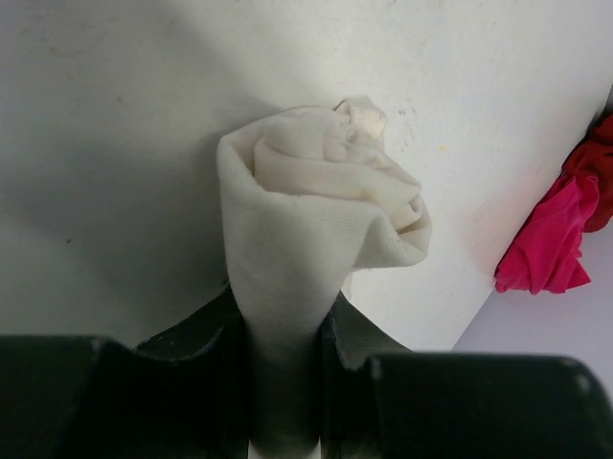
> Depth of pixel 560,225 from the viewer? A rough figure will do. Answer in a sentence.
Along the camera's viewing axis, pixel 560,225 is 20 in out.
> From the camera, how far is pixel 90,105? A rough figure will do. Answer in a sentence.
The camera is separated from pixel 90,105 by 3 in.
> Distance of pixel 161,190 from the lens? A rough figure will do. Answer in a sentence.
The distance between the lens and pixel 161,190 is 4 in.
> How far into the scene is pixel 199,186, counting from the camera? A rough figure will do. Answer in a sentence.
Pixel 199,186 is at a depth of 5 in.
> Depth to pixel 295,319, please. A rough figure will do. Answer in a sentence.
Along the camera's viewing axis, pixel 295,319 is 4 in out.
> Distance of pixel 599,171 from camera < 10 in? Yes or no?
No
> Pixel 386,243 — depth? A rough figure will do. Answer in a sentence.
Seen from the camera, pixel 386,243 lies at a depth of 5 in.
